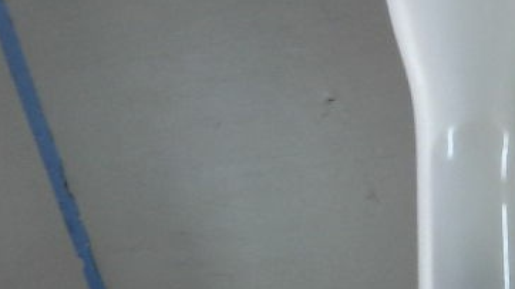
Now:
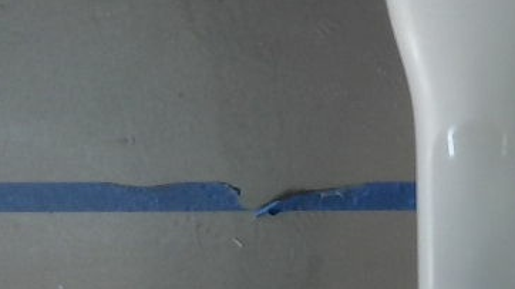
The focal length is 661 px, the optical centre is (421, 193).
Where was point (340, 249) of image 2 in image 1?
out of view
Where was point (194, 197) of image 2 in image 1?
out of view
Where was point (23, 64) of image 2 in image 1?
out of view
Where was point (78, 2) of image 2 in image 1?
out of view
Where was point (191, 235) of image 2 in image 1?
out of view
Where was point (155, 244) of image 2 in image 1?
out of view
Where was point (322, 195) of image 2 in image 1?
out of view
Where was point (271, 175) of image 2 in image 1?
out of view
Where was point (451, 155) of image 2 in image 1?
moved
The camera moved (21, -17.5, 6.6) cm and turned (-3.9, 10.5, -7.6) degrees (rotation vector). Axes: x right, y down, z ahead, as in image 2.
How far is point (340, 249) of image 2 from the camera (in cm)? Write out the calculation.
Match in image 1: out of view, so can't triangulate
Depth ~ 21.4 cm
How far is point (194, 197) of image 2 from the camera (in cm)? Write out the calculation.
Match in image 1: out of view, so can't triangulate
Depth ~ 20.4 cm
